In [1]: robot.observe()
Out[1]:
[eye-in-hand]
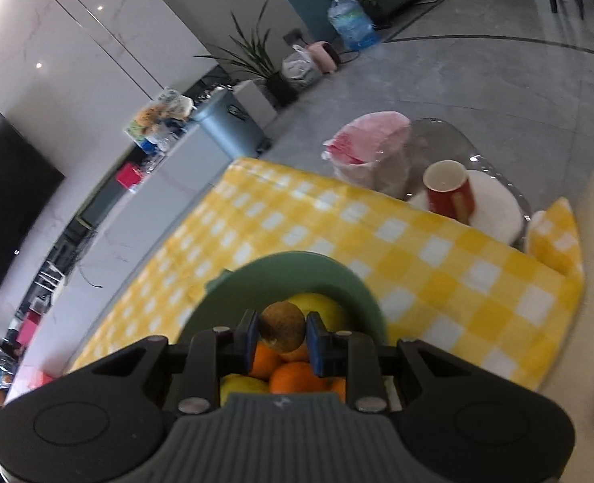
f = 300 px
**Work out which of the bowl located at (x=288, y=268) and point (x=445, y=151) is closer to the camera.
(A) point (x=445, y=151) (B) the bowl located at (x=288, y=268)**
B

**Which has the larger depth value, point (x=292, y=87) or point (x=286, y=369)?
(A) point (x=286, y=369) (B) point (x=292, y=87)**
B

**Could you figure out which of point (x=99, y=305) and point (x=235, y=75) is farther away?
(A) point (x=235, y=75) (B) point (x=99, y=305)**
A

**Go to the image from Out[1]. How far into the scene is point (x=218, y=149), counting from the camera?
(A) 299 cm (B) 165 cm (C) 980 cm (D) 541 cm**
B

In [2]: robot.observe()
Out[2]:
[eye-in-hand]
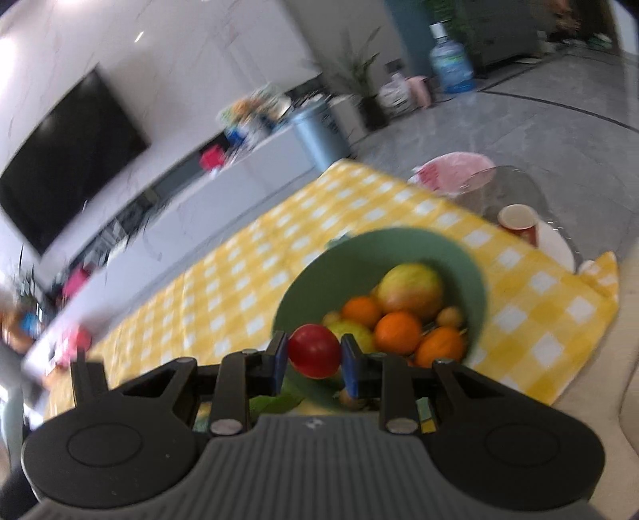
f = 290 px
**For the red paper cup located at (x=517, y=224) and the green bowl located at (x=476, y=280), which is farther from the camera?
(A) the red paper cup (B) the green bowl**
A

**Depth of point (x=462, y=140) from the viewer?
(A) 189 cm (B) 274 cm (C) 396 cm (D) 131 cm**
D

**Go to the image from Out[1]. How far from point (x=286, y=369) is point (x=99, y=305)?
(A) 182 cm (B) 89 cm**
A

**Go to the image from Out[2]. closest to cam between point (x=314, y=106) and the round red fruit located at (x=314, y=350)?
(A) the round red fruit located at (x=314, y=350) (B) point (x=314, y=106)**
A

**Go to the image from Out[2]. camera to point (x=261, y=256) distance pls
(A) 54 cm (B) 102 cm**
A

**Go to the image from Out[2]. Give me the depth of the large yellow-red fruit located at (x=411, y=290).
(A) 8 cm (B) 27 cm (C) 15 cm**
B

